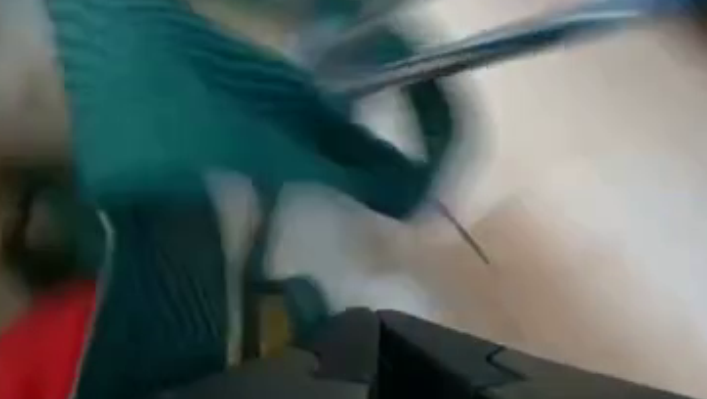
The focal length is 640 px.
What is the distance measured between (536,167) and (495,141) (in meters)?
0.01

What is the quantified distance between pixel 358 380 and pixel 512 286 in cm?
12.5

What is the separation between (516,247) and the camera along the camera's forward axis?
18.4 cm

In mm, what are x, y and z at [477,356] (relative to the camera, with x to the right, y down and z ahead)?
(15, 19, 76)

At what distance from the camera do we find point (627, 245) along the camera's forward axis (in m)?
0.17

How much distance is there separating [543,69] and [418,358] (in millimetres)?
138

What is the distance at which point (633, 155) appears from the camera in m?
0.18

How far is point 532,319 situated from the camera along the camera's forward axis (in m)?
0.18

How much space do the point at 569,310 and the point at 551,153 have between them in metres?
0.04

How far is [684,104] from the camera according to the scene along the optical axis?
0.581 ft

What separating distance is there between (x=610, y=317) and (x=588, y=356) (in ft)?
0.04

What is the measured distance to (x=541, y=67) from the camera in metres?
0.19

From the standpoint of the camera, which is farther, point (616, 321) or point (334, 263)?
point (334, 263)

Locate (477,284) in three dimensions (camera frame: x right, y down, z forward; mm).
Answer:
(36, 25, 185)

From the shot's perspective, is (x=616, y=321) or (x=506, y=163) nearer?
(x=616, y=321)

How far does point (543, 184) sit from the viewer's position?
0.18m

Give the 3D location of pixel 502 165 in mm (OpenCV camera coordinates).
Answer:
(44, -10, 191)

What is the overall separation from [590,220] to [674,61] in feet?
0.16

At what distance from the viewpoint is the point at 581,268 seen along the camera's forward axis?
0.18 m

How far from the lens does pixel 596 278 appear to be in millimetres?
174
